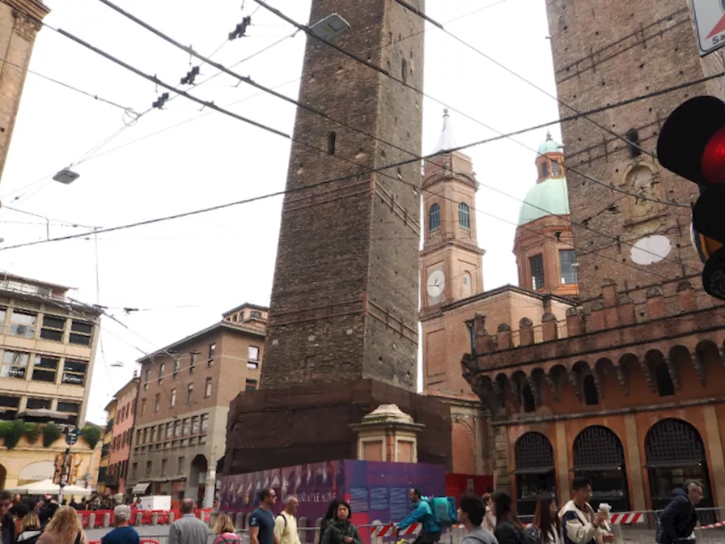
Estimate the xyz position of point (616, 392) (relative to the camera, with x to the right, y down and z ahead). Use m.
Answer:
(8.21, 3.88, 18.90)

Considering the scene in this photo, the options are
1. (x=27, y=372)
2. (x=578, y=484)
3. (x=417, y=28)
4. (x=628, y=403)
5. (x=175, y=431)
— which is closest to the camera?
(x=578, y=484)

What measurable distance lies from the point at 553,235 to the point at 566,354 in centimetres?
2669

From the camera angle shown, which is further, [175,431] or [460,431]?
[175,431]

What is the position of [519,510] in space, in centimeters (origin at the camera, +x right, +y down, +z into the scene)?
(521, 792, 1971)

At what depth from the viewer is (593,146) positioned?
24.6 meters

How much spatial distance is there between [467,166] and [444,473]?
42555mm

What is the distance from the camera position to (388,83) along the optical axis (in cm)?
2537

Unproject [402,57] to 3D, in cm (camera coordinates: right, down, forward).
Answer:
(181, -954, 2679)

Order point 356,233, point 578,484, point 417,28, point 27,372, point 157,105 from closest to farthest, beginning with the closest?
1. point 578,484
2. point 157,105
3. point 356,233
4. point 417,28
5. point 27,372

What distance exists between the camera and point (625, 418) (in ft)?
60.6

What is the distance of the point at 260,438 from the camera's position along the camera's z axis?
2095 centimetres

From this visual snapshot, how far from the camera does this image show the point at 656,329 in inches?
709

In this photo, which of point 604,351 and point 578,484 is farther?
point 604,351

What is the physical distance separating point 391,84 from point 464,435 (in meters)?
18.4

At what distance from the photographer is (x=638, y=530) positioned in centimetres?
1661

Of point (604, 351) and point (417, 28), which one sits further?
point (417, 28)

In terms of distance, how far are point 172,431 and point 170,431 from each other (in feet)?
1.34

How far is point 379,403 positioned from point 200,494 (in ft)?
84.0

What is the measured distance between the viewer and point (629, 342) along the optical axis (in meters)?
18.5

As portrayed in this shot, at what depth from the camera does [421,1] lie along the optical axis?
3092cm

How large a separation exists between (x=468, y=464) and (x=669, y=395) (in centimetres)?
1539

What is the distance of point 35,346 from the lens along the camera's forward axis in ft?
124
